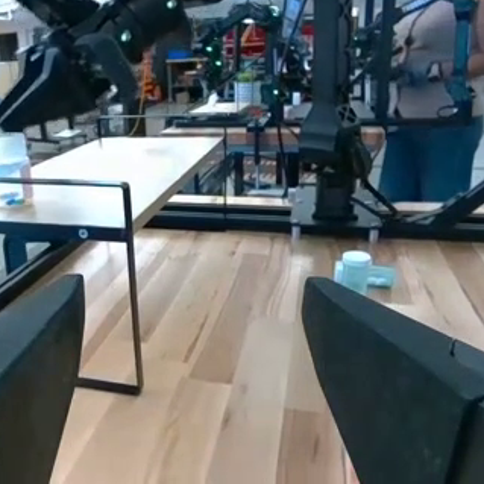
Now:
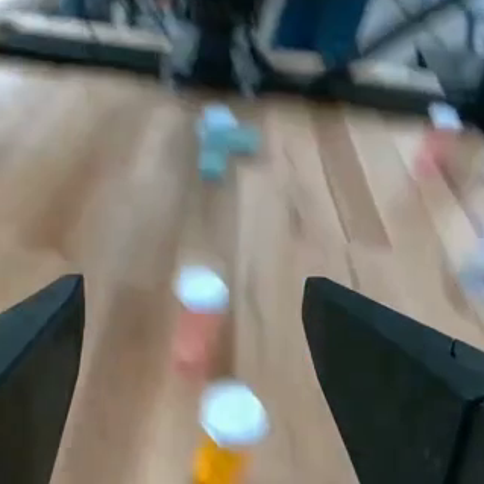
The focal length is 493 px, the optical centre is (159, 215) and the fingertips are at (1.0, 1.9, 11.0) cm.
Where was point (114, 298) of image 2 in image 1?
[283, 420]
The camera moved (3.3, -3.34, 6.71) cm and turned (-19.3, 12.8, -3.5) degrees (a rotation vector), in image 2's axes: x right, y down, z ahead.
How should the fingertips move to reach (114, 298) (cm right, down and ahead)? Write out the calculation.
Match in image 1: (283, 420)
Lens distortion: small
With the camera's turn undone = (283, 420) rotated by (19.3, -12.8, 3.5) degrees = (158, 243)
Shift in y = 243 − 298 = -55 px
Pixels from centre = 243 − 215 = 28 px
Depth = (focal length × move down − pixels from centre × move ahead) ÷ shift = (493 × (-3.34) − 28 × 6.71) ÷ (-55) = (-1646.62 − 187.88) ÷ (-55) = -1834.5 ÷ (-55) = 33.4 cm
Right of the camera = (x − centre x) × depth ÷ focal length = (114 − 159) × 33.4 ÷ 493 = -3.0 cm
Down from the camera = (y − centre y) × depth ÷ focal length = (298 − 215) × 33.4 ÷ 493 = 5.6 cm
Offset = (right, down, depth) − fingertips = (-3.0, 5.6, 33.4) − (1.0, 1.9, 11.0) = (-4.0, 3.7, 22.4) cm
Is that point where the fingertips would close? no
